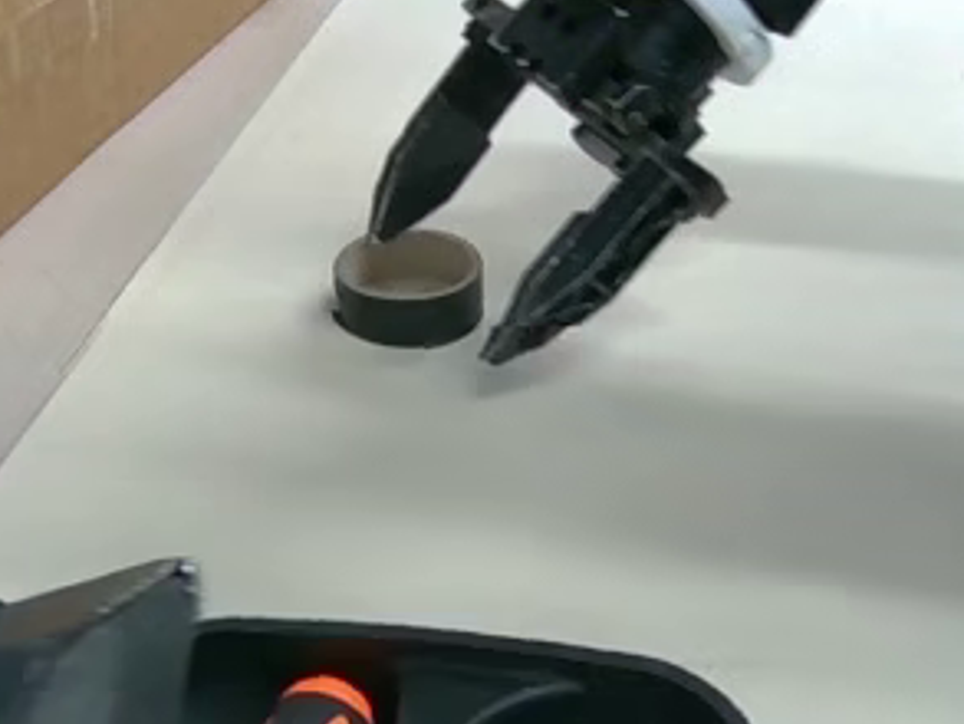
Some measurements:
Can you work out the 3D position of the small grey tape roll relative to the camera? Please use x right, y up, z backward and give the numbers in cm.
[-4.1, 8.3, -42.5]
